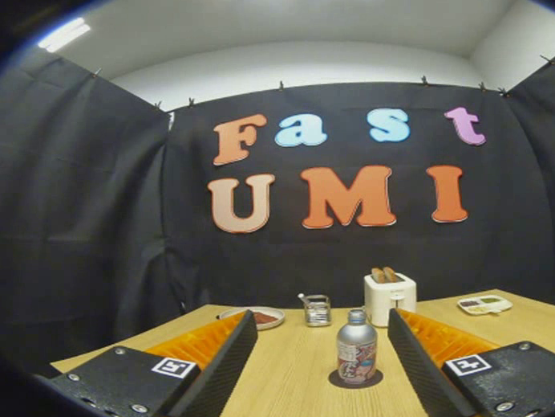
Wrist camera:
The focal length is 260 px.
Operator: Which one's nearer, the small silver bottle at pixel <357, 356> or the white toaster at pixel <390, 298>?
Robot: small silver bottle
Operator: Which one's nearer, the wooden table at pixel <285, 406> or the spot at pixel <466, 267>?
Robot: wooden table at pixel <285, 406>
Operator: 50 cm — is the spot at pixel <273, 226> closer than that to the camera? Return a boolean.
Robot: False
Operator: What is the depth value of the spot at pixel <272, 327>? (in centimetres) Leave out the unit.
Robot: 71.6
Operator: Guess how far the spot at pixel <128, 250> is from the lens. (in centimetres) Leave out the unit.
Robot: 97.9
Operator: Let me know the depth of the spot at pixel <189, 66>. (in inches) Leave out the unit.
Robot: 64.7
